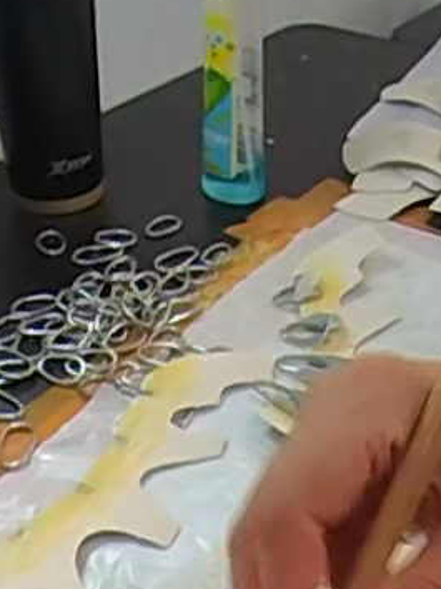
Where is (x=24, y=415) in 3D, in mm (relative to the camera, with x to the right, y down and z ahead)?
(-102, 63, 482)

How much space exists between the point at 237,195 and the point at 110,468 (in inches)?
11.65

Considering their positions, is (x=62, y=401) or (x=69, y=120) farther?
(x=69, y=120)

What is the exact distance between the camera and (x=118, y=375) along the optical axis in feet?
1.673

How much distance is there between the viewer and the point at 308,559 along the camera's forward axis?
0.735ft

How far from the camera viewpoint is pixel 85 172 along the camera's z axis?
2.208ft

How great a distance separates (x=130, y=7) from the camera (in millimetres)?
700

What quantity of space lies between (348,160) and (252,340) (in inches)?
9.26

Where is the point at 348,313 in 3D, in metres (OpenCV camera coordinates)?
(0.074, 0.012, 0.549)

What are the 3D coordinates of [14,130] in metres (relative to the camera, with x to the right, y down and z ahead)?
(-0.143, -0.113, 0.655)

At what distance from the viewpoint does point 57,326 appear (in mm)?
548

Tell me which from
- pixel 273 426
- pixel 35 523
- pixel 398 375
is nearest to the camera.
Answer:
pixel 398 375

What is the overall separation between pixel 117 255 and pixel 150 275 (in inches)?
1.51

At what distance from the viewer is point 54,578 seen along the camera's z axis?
0.378 metres

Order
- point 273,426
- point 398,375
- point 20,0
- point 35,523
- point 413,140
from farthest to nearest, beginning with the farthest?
point 413,140 > point 20,0 > point 273,426 > point 35,523 > point 398,375

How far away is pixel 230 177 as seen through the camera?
676mm

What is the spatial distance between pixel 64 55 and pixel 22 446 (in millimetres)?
285

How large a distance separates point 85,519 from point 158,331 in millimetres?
154

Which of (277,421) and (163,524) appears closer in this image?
(163,524)

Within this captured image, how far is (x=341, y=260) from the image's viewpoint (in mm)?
577

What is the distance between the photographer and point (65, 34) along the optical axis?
61.7 centimetres

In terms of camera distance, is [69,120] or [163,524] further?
[69,120]

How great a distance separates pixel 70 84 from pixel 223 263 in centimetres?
16.3
